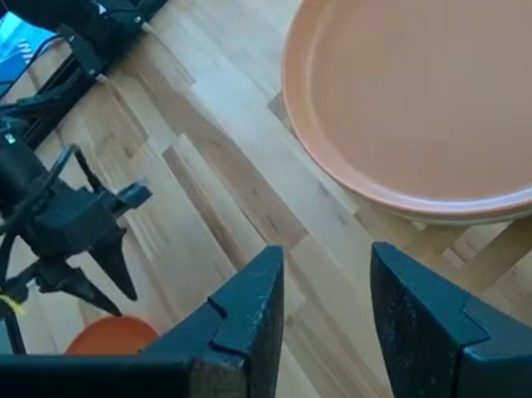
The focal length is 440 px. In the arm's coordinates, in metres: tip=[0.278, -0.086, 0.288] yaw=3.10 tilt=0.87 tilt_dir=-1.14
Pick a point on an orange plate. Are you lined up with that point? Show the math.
Orange plate: at (489, 62)
Where the gripper would land if it went straight down: (470, 335)
Offset right in the picture ≈ 0.048 m
Offset up in the picture ≈ 0.118 m
Picture right, in the arm's axes = (cos(yaw), sin(yaw)) = (cos(3.10), sin(3.10)) = (-0.999, 0.042)
Picture up, in the arm's axes = (-sin(yaw), cos(yaw)) = (-0.042, -0.999)
Move = offset right · picture right + offset up · picture up = 0.048 · (-0.999, 0.042) + 0.118 · (-0.042, -0.999) = (-0.053, -0.116) m
Target = tip + move = (0.278, -0.086) + (-0.053, -0.116) = (0.225, -0.202) m
Length of the move = √((-0.053)² + (-0.116)²) = 0.128 m
Lined up (within 0.02 m)? 0.128 ≥ 0.02, so no
